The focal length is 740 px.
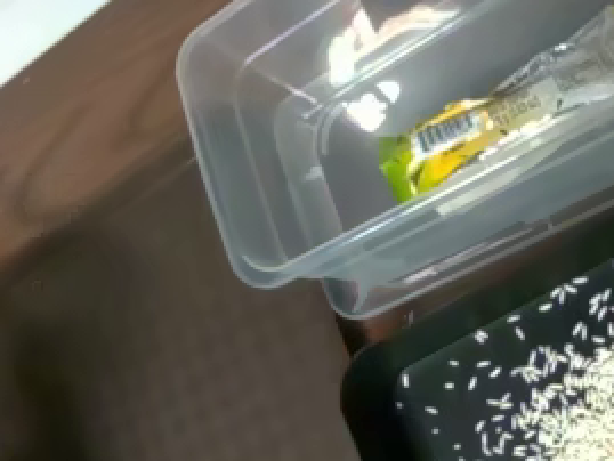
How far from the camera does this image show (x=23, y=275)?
52.6 cm

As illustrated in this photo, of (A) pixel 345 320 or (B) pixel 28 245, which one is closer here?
(A) pixel 345 320

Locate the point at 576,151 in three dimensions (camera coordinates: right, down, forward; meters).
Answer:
(0.104, -0.030, 0.277)

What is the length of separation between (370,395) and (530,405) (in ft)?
0.25

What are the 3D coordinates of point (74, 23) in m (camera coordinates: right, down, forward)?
(-0.164, -0.146, 0.548)

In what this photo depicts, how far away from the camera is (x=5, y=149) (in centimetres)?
56.1

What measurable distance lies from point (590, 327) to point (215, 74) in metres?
0.21

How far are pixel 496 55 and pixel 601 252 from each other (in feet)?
0.38

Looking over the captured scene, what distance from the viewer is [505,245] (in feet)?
1.15

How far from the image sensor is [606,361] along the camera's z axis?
0.32 meters

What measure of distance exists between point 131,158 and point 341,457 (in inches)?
9.49

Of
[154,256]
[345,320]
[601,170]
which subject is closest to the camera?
[601,170]

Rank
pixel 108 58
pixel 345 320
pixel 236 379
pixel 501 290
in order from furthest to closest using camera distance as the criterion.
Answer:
pixel 108 58 → pixel 236 379 → pixel 345 320 → pixel 501 290

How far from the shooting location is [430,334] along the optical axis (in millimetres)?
359

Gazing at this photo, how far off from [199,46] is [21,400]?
0.29m

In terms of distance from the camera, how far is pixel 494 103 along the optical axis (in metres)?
0.32

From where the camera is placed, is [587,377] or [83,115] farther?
[83,115]

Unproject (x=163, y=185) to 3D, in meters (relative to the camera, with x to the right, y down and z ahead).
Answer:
(-0.089, -0.027, 0.476)

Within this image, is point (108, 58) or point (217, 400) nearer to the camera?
point (217, 400)

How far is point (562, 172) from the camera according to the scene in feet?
0.98

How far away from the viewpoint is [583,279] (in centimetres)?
33.1

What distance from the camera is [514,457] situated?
33.2 centimetres

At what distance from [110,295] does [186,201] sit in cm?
7.9
